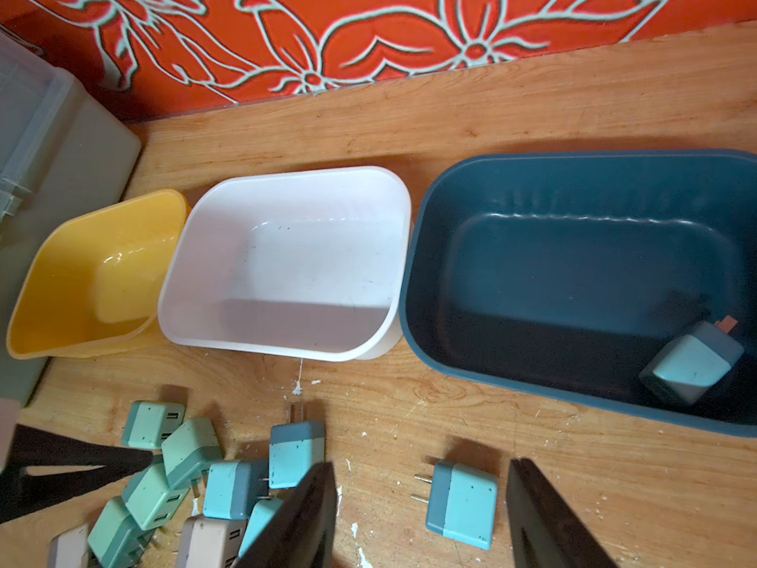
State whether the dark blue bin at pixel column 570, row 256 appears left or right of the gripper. Right
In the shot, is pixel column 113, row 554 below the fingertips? Yes
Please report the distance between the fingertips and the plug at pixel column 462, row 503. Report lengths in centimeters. 16.3 centimeters
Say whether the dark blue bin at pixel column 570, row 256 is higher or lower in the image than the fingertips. Higher
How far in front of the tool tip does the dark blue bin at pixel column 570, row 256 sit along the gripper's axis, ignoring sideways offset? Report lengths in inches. 8.0 inches
